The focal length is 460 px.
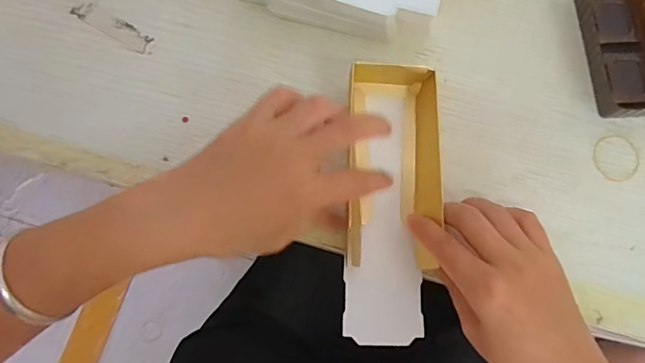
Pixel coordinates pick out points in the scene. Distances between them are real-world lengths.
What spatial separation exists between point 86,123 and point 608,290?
38.6 cm

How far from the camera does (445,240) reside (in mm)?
277

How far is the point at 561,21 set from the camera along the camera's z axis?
34.9cm

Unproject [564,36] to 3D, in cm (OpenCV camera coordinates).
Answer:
(19.0, -11.4, 34.6)

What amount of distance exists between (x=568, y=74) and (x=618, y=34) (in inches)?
2.05

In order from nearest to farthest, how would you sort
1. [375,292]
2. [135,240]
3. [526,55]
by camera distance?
[135,240]
[375,292]
[526,55]

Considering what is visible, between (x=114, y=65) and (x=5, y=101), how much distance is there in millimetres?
79

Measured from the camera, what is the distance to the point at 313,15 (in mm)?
340

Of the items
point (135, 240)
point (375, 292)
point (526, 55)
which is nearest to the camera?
point (135, 240)

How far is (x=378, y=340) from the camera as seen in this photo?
0.988 ft

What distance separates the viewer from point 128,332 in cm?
103.1

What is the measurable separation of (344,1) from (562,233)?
224mm

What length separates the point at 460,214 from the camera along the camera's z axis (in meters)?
0.28

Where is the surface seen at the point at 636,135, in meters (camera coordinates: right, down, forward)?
(0.234, -0.034, 0.327)

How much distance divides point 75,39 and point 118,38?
30 millimetres

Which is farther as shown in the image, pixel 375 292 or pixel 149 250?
pixel 375 292

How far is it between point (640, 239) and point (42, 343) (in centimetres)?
112.2

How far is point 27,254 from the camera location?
266mm

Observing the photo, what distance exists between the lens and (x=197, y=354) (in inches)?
19.55

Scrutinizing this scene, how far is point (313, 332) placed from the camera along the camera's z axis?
48.2 cm

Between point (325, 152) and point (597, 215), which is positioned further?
point (597, 215)

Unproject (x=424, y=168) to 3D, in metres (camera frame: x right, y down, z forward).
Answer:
(0.071, -0.009, 0.317)

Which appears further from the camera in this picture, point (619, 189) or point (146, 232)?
point (619, 189)
